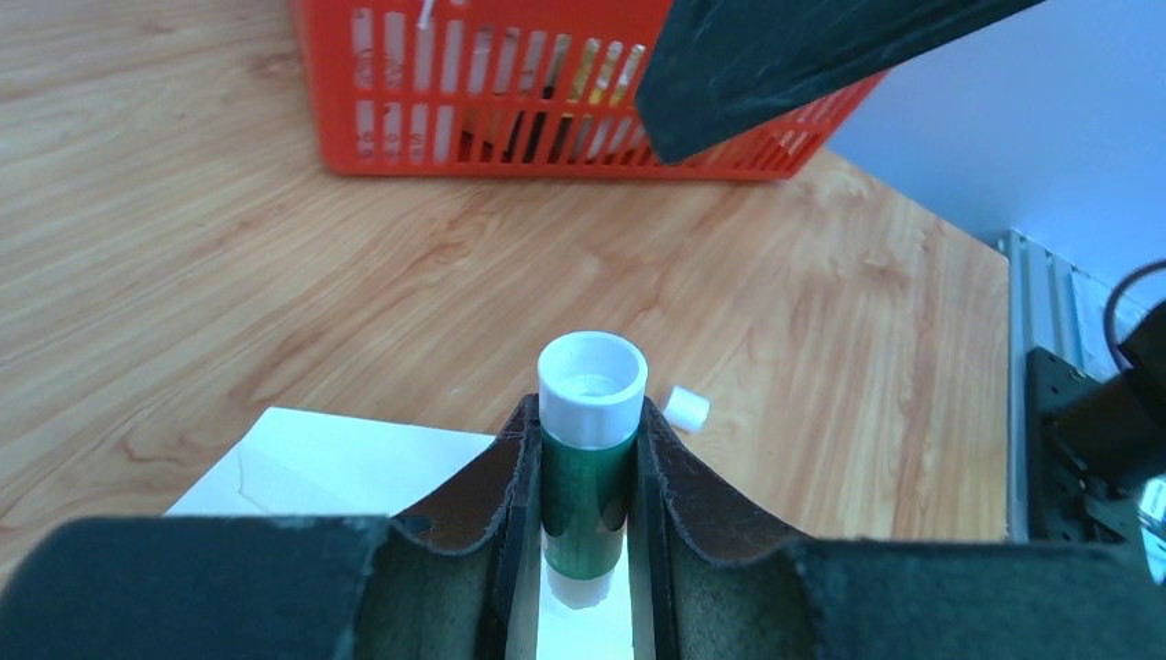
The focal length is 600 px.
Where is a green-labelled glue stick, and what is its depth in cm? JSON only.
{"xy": [593, 367], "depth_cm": 10.8}
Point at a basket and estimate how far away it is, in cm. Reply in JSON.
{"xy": [491, 92], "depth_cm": 33.4}
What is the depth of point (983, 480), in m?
0.369
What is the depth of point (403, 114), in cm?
32.3
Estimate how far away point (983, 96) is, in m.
0.572
